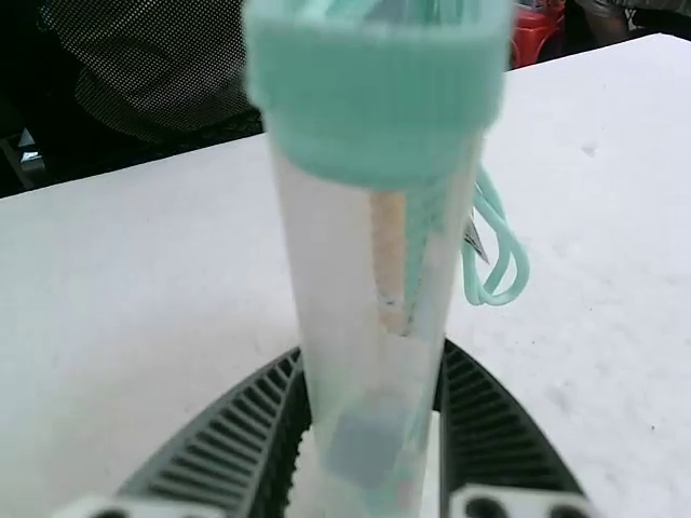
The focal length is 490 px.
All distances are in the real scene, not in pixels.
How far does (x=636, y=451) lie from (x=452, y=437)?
15.5 cm

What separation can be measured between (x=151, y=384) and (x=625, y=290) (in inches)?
10.06

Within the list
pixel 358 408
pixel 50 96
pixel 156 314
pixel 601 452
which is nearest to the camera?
pixel 358 408

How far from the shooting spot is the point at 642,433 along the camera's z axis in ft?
0.685

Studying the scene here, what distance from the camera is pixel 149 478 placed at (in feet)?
0.271

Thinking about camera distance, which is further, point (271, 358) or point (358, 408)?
point (271, 358)

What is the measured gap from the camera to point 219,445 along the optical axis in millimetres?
91

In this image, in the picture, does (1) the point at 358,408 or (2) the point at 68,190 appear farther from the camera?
(2) the point at 68,190

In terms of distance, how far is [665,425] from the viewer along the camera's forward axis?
21.0cm

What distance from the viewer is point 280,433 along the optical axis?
9.9 cm

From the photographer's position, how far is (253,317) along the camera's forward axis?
27.7 centimetres

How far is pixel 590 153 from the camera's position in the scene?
355 millimetres

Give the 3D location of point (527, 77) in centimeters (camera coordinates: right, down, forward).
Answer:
(16.5, -17.0, 44.8)

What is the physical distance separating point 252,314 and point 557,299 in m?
0.169

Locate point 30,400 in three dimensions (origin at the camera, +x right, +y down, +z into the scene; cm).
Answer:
(-16.4, 7.2, 25.4)

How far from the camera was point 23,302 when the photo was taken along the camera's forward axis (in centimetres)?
30.6

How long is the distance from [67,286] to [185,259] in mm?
75

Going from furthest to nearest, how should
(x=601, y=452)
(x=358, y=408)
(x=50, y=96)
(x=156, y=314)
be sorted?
1. (x=50, y=96)
2. (x=156, y=314)
3. (x=601, y=452)
4. (x=358, y=408)

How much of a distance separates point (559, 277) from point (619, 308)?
3.3cm

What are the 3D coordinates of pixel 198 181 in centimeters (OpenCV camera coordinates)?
(-11.6, -6.3, 38.2)

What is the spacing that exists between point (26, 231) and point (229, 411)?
339 millimetres

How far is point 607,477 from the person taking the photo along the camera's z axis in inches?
7.77

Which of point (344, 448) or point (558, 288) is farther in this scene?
point (558, 288)
